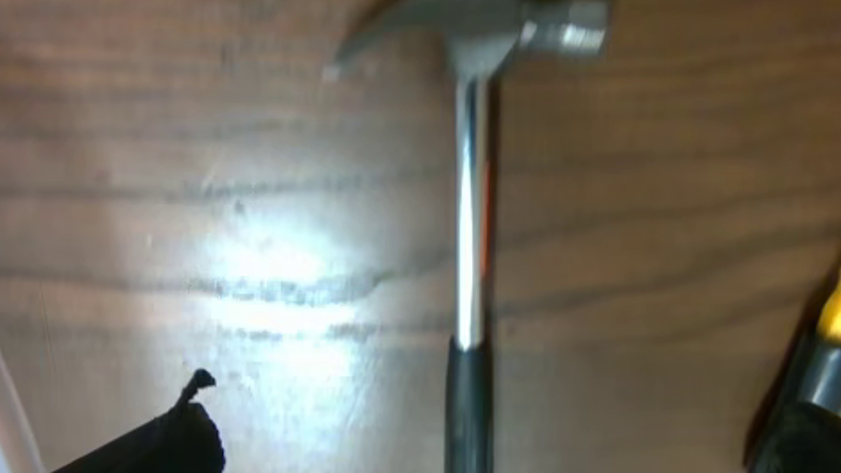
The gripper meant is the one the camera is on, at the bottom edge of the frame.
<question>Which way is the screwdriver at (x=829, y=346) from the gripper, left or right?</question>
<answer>Right</answer>
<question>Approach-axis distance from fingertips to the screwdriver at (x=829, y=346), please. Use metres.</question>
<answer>0.076 meters</answer>
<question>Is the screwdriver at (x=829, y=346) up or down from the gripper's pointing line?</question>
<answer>Down</answer>
